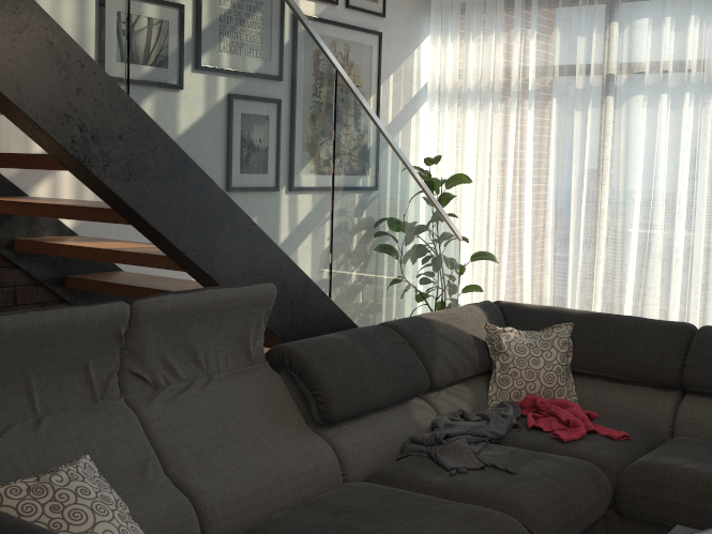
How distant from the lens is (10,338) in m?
2.37

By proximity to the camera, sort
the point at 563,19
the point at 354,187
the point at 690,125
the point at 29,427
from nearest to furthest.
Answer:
the point at 29,427, the point at 354,187, the point at 690,125, the point at 563,19

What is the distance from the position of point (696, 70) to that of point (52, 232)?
3577 mm

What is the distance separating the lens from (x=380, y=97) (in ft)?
19.7

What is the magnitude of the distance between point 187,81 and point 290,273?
2.70ft

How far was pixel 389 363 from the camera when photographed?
11.5 ft

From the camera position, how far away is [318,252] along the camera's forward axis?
369 centimetres

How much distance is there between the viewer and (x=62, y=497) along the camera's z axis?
221cm

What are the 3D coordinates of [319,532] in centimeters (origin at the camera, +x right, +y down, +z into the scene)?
(-10, 71, 255)

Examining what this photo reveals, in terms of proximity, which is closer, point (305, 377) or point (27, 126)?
point (27, 126)

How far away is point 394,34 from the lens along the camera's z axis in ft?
19.9

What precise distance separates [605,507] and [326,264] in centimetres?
137

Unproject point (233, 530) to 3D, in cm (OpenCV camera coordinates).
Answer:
(-34, 73, 267)

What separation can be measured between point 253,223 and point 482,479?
116cm

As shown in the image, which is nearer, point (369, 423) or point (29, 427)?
point (29, 427)

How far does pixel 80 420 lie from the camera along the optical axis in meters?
2.56

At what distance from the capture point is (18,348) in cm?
241

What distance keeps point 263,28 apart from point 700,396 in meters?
2.23

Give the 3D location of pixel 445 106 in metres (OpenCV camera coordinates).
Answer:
(0.59, -1.06, 6.24)

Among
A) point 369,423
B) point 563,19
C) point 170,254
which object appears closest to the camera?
point 170,254

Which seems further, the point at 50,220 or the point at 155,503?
the point at 50,220

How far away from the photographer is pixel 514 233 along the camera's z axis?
6018 millimetres

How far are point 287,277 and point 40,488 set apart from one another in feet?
4.72
